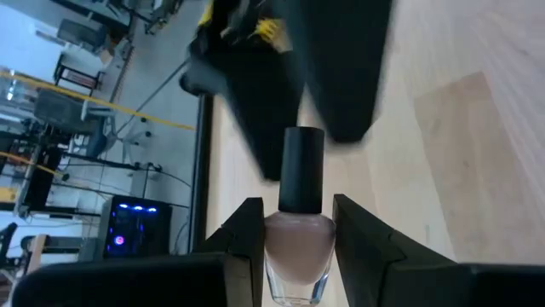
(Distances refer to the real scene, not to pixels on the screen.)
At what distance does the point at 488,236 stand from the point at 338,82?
0.546ft

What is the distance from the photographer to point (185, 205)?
225.5 centimetres

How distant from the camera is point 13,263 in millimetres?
2152

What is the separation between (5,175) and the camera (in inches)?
80.50

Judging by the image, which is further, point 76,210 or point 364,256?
point 76,210

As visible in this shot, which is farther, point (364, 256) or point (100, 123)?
point (100, 123)

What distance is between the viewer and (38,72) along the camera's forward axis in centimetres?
520.9

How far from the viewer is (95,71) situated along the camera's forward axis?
18.769 ft

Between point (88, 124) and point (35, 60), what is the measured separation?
349.0 cm

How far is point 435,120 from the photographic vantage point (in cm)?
20.3

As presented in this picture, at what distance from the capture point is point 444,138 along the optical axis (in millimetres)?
195

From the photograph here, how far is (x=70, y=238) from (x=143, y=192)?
68.1cm

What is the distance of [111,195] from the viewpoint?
7.143ft

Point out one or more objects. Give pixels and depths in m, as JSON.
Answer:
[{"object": "black cap", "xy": [301, 170], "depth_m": 0.093}, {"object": "pale pink nail polish bottle", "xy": [299, 247], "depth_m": 0.090}]

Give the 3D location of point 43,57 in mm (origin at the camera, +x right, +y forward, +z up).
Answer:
(-4397, 5175, 1869)

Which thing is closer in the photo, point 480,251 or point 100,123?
point 480,251

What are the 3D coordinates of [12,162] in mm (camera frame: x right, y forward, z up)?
(-1970, 2049, -47)

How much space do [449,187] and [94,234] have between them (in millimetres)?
2612
